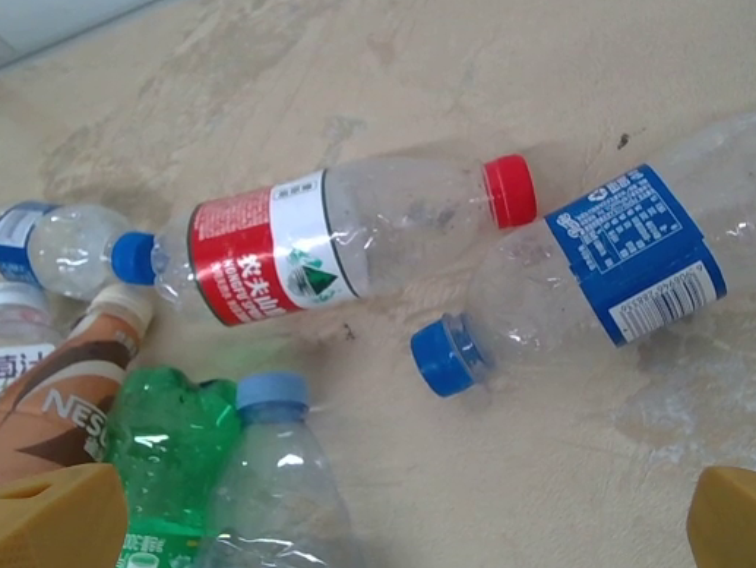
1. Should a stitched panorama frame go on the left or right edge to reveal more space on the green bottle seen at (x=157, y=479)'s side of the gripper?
left
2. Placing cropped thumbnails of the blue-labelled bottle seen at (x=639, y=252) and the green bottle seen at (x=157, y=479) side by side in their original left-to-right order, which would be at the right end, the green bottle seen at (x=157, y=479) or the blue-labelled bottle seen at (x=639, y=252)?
the blue-labelled bottle
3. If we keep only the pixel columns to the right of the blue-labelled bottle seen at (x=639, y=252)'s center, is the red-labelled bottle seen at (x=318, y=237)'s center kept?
no
